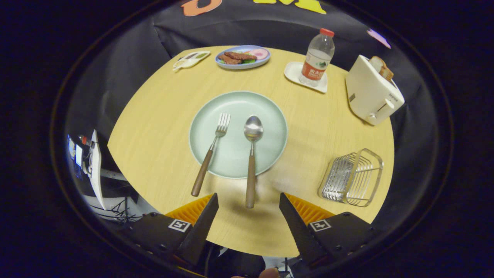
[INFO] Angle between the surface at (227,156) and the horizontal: 3°
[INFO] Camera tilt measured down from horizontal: 69°
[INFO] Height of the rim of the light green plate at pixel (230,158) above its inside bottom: 0.021 m
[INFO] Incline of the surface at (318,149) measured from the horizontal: 0°
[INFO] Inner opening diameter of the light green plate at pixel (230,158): 0.192 m
